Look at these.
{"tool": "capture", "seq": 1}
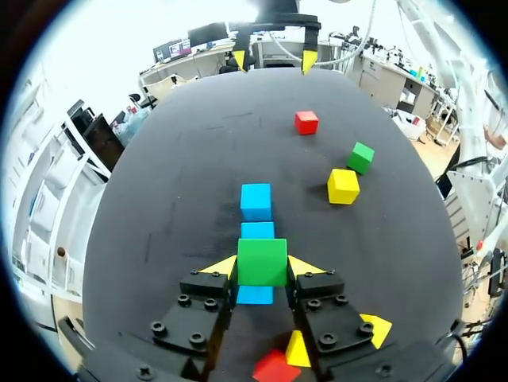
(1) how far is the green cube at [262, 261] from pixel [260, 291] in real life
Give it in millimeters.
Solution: 46 mm
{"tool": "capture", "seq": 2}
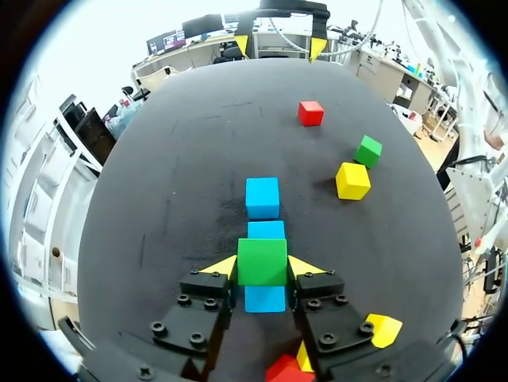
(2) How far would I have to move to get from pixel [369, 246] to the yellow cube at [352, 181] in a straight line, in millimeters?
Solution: 74 mm
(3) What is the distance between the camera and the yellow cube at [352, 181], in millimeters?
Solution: 156 mm
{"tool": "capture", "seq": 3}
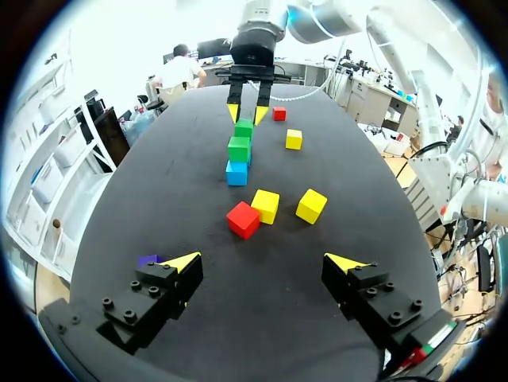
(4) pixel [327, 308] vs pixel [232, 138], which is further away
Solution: pixel [232, 138]
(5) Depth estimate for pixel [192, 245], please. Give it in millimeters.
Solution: 200 mm
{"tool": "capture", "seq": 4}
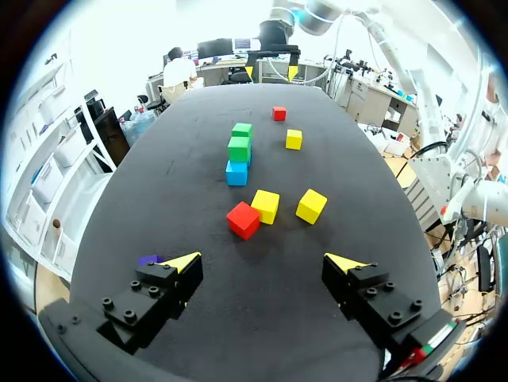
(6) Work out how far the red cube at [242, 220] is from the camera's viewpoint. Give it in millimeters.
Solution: 195 mm
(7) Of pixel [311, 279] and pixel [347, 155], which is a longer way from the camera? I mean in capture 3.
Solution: pixel [347, 155]
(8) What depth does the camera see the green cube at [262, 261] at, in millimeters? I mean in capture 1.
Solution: 96 mm
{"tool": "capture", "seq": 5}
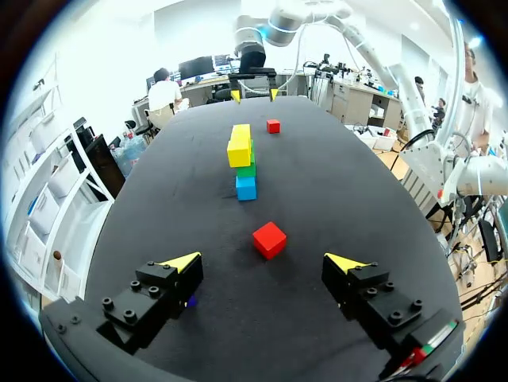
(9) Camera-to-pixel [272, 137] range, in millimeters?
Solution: 430 mm
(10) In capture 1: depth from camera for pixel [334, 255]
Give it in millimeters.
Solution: 160 mm
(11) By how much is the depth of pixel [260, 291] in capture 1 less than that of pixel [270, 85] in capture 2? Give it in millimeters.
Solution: 205 mm
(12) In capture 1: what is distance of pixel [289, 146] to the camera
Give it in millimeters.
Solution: 251 mm
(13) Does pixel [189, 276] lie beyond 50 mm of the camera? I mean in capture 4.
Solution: yes
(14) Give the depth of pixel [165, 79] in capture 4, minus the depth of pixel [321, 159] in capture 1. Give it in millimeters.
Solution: 1230 mm
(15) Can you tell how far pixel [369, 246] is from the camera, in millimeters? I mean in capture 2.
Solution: 150 mm
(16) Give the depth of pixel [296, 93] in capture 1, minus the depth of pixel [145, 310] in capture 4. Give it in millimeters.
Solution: 317 mm
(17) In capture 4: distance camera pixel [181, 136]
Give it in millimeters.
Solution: 375 mm
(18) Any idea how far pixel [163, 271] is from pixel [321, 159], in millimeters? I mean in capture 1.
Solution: 261 mm
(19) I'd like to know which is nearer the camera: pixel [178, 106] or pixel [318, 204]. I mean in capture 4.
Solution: pixel [318, 204]
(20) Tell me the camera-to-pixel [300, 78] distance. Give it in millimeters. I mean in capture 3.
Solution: 2155 mm
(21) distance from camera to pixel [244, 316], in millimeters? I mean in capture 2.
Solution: 124 mm
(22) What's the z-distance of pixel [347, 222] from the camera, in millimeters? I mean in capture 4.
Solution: 226 mm
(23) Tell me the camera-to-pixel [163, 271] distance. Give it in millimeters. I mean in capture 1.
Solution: 159 mm
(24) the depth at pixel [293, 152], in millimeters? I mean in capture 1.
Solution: 245 mm
